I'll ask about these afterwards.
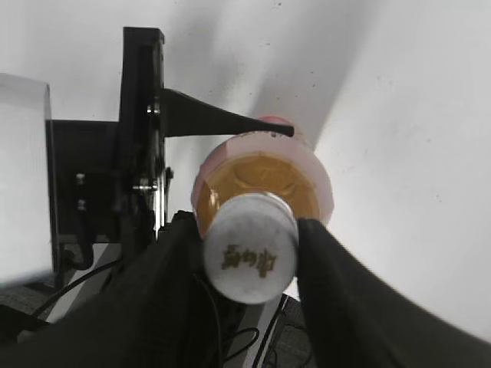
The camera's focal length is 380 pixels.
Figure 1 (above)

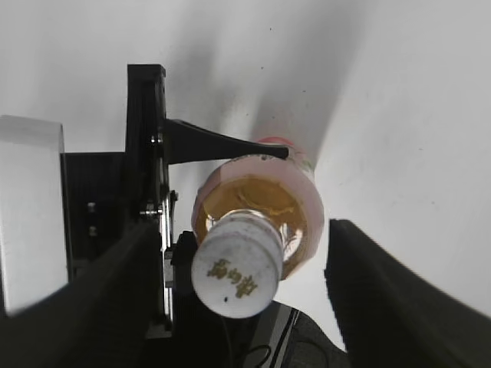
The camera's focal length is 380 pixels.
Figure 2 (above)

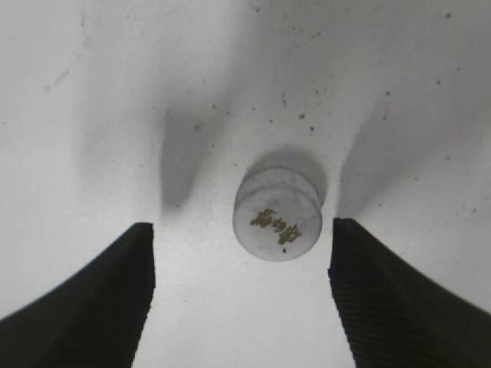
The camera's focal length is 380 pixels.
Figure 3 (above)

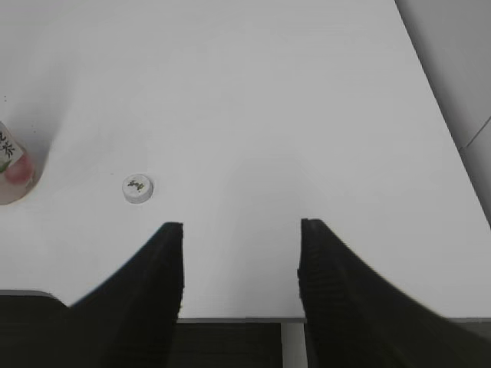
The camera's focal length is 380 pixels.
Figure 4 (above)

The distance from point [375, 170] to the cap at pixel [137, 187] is 258 millimeters.
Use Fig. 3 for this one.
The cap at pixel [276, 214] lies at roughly 112 millimeters from the camera.
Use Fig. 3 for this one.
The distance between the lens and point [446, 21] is 99 millimeters.
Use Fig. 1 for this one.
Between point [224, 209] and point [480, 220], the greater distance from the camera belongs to point [480, 220].
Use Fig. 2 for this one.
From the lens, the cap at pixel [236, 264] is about 117 millimeters away.
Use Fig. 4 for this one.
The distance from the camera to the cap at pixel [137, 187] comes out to 385 millimeters.
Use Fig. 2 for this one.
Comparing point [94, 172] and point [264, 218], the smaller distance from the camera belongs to point [264, 218].
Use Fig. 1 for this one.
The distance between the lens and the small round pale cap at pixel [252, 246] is 113 millimeters.
